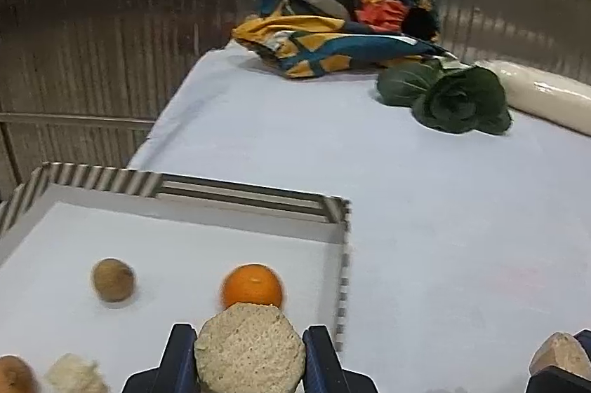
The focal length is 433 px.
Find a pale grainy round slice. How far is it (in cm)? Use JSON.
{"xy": [251, 372], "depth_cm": 10.3}
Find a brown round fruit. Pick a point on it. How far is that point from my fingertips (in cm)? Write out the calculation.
Where the fingertips would meet: at (245, 349), depth: about 13.1 cm
Brown round fruit: at (114, 279), depth: about 23.3 cm
Forward = object depth - fingertip depth = 23.3 - 13.1 = 10.2 cm
Right of the fingertips: about -7.4 cm
Down from the fingertips: about -1.1 cm
Straight-line distance = sqrt(forward^2 + right^2 + down^2) = sqrt(10.2^2 + (-7.4)^2 + (-1.1)^2) = 12.6 cm
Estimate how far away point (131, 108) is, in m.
0.888
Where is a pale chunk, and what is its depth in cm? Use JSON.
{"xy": [73, 381], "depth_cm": 17.3}
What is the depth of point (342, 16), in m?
0.591
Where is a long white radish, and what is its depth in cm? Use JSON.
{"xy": [569, 110], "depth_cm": 44.9}
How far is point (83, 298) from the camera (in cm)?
24.4
